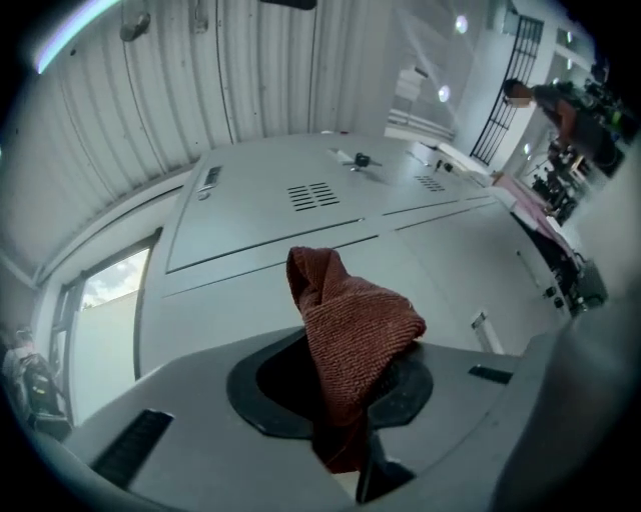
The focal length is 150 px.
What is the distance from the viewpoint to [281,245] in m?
0.166

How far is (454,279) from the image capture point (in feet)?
0.508

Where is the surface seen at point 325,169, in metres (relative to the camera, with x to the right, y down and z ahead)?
(0.006, -0.171, 0.277)

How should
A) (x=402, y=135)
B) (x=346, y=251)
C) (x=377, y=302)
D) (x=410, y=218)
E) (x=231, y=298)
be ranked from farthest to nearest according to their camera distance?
(x=402, y=135) > (x=410, y=218) > (x=346, y=251) > (x=231, y=298) > (x=377, y=302)

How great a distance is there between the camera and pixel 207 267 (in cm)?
14.4

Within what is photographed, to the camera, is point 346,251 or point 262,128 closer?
point 346,251

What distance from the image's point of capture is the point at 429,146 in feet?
11.281

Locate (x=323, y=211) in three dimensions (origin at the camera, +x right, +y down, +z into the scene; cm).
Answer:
(0.2, -6.0, 20.2)

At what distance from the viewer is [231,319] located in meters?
0.118

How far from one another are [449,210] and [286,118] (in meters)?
1.540

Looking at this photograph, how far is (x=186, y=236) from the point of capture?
0.165 metres

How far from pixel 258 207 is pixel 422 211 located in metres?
0.262

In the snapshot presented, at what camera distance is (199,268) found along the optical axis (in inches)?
5.60

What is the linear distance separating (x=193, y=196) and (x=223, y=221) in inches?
4.77

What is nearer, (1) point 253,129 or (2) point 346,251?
(2) point 346,251

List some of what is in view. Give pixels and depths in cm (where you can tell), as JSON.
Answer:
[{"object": "cloth", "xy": [348, 335]}, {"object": "locker doors", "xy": [259, 215], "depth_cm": 19.2}]

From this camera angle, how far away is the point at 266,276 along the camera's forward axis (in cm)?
14.5

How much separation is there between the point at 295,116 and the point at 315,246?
1.586 m
